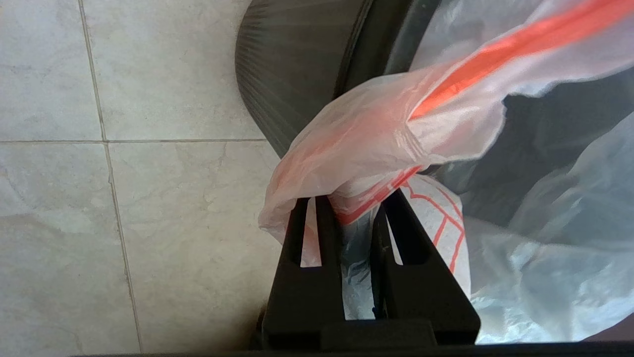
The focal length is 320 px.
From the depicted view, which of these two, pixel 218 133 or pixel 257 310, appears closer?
pixel 218 133

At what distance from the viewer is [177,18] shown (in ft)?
0.967

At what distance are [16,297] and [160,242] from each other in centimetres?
15.8

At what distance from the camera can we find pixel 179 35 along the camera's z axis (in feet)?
0.989

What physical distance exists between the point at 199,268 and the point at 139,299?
3.27 inches

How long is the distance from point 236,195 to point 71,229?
177mm

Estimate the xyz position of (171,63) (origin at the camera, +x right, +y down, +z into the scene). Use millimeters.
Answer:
(-140, -115, 309)

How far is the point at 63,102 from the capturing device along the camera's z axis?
0.959ft

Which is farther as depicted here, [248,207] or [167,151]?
[248,207]

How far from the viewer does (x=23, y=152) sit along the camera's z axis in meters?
0.298

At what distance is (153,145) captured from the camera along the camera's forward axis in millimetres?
337

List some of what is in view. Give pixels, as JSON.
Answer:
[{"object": "bag", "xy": [366, 129]}]

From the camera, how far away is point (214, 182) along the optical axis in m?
0.379

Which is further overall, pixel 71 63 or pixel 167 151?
pixel 167 151

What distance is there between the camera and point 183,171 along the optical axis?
0.361 metres

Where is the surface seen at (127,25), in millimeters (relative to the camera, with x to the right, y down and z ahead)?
(-168, -140, 284)

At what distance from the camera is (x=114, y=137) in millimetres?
320

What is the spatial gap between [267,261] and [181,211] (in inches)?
5.73
